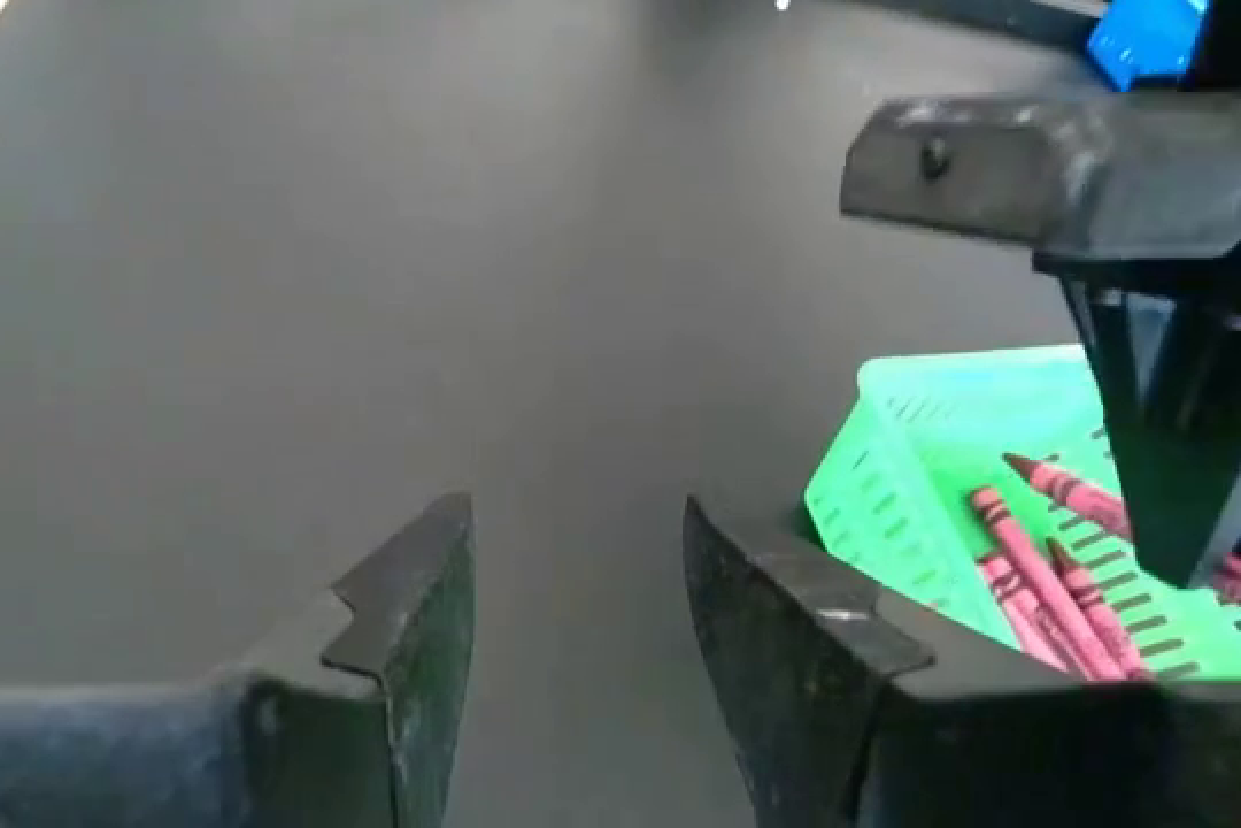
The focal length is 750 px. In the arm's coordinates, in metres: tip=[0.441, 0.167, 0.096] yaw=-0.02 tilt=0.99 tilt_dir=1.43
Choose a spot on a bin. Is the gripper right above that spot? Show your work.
Bin: pixel (929, 493)
Going straight down, the gripper lands at: (487, 711)
Gap right in the picture ≈ 0.102 m
Gap up in the picture ≈ 0.044 m
Picture right, in the arm's axes = (cos(yaw), sin(yaw)) = (cos(-0.02), sin(-0.02)) = (1.000, -0.020)
Picture up, in the arm's axes = (-sin(yaw), cos(yaw)) = (0.020, 1.000)
Move = gap right · picture right + gap up · picture up = 0.102 · (1.000, -0.020) + 0.044 · (0.020, 1.000) = (0.103, 0.042) m
Target = tip + move = (0.441, 0.167) + (0.103, 0.042) = (0.544, 0.209) m
Length of the move = √(0.103² + 0.042²) = 0.111 m
Lined up (within 0.02 m)? 0.111 ≥ 0.02, so no
